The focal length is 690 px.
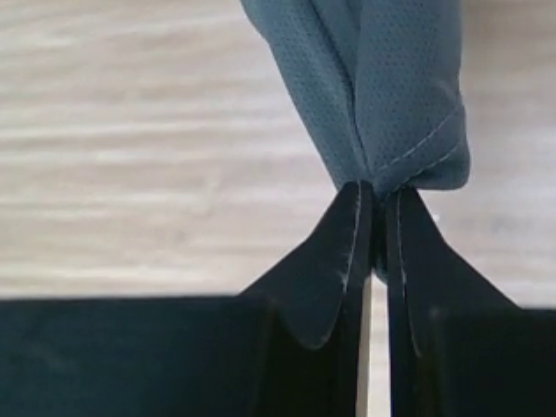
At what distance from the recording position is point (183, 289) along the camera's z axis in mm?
282

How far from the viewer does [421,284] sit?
92mm

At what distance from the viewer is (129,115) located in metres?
0.255

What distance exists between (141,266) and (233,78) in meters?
0.093

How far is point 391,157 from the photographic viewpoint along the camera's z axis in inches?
5.55

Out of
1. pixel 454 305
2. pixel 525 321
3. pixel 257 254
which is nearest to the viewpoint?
pixel 525 321

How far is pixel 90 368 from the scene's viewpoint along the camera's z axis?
0.117 feet

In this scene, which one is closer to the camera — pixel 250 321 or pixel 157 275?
pixel 250 321

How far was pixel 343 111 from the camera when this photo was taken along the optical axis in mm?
143

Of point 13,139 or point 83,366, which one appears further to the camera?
point 13,139

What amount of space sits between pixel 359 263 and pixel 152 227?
0.175 metres

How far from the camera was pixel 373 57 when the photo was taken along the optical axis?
13.9cm

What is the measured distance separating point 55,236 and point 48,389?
0.274 metres

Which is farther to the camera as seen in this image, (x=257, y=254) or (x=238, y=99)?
(x=257, y=254)

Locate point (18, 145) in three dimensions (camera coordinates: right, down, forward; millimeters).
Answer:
(-99, -26, 285)

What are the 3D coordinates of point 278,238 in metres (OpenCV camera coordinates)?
(0.001, 0.010, 0.252)

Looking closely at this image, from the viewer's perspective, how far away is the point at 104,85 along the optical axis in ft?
0.833

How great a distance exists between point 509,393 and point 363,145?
10.8 cm

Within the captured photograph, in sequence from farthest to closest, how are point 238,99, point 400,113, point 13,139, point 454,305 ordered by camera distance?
point 13,139
point 238,99
point 400,113
point 454,305

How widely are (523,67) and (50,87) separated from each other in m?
0.171

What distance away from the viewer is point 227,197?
253 mm

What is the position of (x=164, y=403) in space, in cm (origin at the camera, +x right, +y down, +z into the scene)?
(-0.5, 0.9, 3.7)

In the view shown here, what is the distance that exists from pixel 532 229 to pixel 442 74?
0.090m
